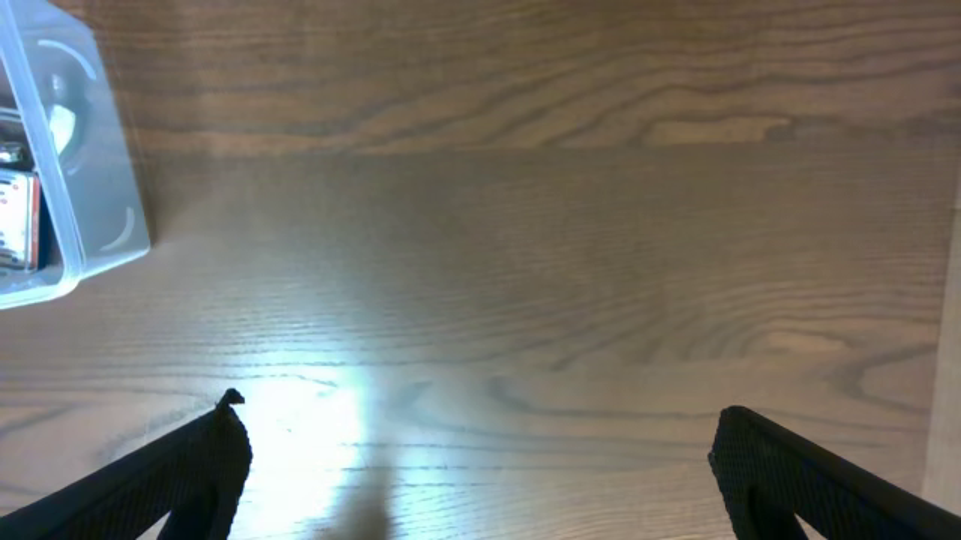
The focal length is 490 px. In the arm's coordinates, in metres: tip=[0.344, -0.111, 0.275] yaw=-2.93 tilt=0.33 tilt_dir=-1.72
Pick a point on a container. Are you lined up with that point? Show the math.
Container: pixel (87, 234)
Where the gripper would land: (434, 267)
Gap right in the image ≈ -0.201 m
Gap up in the image ≈ 0.032 m
Image right, in the arm's axes = (cos(yaw), sin(yaw)) = (cos(-2.93), sin(-2.93)) = (-0.978, -0.210)
Image up, in the arm's axes = (-sin(yaw), cos(yaw)) = (0.210, -0.978)
Move = gap right * image right + gap up * image up = -0.201 * (-0.978, -0.210) + 0.032 * (0.210, -0.978) = (0.203, 0.011) m
New position = tip + move = (0.344, -0.111) + (0.203, 0.011) = (0.547, -0.100) m
Length of the move = sqrt(0.203^2 + 0.011^2) = 0.203 m
Lined up (within 0.02 m)? 0.203 >= 0.02, so no
